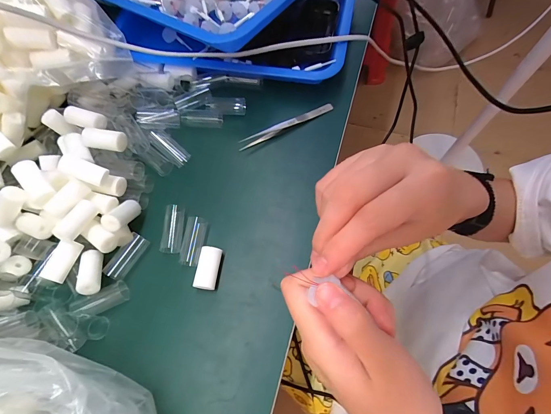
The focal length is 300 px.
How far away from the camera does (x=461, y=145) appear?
41.89 inches

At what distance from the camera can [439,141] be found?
1.25 meters

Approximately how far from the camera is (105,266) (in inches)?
11.92

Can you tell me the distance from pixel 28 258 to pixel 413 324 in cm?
45.4

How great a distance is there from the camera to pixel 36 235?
0.953 ft

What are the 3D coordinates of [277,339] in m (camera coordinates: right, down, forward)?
(0.002, 0.125, 0.285)

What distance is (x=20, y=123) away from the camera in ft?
1.08

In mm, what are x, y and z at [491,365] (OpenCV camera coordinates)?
(206, 151, 290)

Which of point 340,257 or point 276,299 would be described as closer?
point 340,257

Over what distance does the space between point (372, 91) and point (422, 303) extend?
1256mm

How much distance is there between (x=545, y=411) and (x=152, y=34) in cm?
59.2

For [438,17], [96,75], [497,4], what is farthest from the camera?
[497,4]

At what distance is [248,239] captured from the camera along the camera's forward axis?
0.33 meters

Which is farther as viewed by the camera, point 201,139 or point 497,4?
point 497,4

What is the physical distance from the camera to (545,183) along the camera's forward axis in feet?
1.00

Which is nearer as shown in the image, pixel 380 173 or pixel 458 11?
pixel 380 173

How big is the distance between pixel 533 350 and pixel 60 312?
0.43 meters

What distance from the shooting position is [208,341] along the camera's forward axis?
28.5cm

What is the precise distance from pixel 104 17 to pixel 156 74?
7.6 cm

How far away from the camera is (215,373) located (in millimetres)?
275

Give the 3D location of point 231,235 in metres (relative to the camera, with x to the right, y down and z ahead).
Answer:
(-0.048, 0.031, 0.330)

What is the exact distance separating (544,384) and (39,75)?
0.54 m

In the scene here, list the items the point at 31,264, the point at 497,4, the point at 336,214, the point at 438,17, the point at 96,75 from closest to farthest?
1. the point at 336,214
2. the point at 31,264
3. the point at 96,75
4. the point at 438,17
5. the point at 497,4
